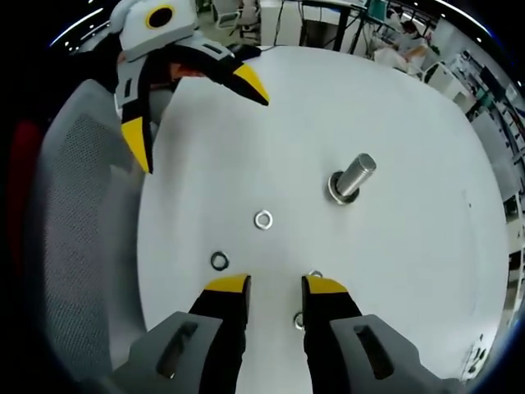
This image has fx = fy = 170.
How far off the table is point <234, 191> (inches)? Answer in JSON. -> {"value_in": 0}
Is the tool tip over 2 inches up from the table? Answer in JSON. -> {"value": false}
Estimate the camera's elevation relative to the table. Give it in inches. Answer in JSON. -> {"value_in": 7}
